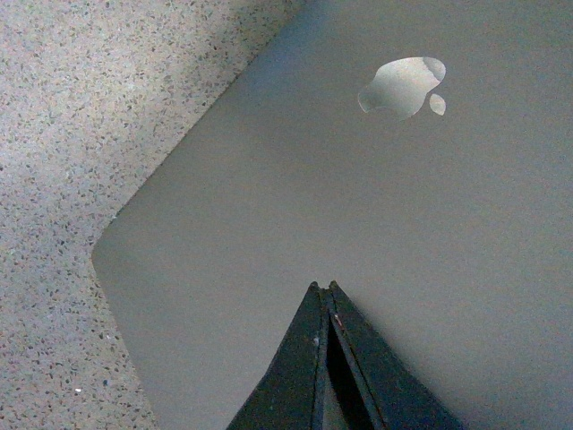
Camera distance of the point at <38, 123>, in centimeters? 22.3 cm
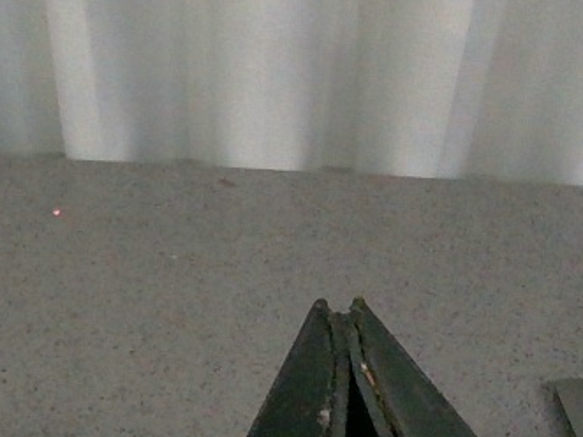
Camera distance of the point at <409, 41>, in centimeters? 56.1 cm
